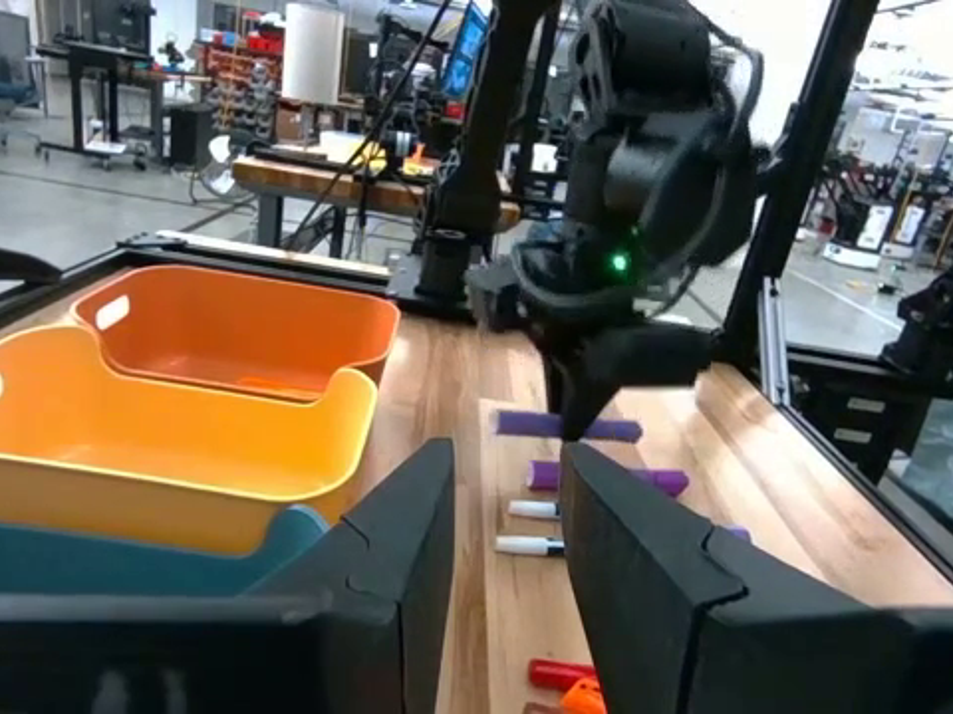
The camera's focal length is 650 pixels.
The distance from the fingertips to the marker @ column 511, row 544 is 30.5 centimeters.
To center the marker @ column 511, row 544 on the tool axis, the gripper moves 1.9 centimeters to the right and 18.8 centimeters down.
